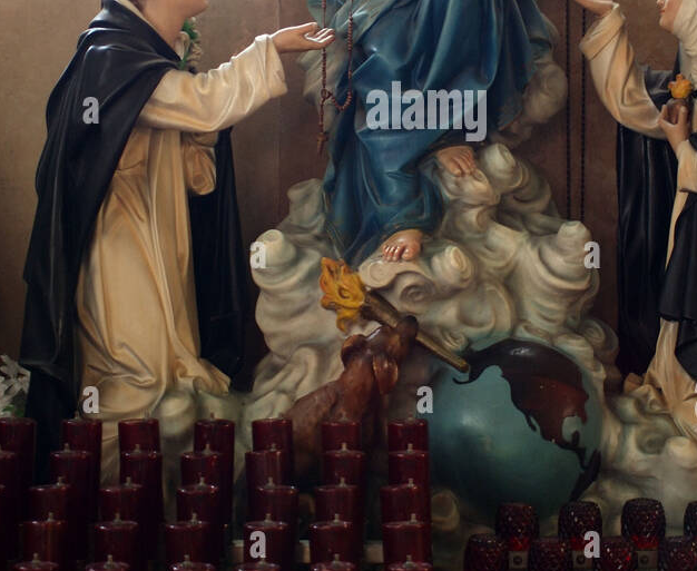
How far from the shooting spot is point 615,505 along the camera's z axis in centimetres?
588

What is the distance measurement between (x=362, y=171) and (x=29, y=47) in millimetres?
1843

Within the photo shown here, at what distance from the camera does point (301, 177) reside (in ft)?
23.8

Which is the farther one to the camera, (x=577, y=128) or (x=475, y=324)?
(x=577, y=128)

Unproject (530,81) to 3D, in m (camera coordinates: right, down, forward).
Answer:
(0.68, -0.76, 6.49)

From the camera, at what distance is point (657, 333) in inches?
249

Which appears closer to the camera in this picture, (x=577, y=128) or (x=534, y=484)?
(x=534, y=484)

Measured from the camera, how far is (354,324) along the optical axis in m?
6.07

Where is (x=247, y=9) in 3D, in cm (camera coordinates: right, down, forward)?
(-42, -114, 727)

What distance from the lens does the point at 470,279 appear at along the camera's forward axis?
6016 millimetres

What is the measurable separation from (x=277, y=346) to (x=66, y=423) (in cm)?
84

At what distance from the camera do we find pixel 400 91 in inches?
245

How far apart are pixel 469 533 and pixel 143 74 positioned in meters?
1.93

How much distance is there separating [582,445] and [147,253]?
1666 millimetres

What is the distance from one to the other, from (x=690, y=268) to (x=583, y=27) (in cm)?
159

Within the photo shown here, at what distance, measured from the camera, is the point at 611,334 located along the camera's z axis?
20.7ft

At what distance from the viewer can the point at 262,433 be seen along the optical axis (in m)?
5.67

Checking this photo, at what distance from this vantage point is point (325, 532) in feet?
16.7

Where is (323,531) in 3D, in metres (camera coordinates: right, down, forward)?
(-0.07, 0.70, 5.08)

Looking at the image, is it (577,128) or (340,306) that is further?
(577,128)

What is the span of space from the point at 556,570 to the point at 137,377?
1.72 metres
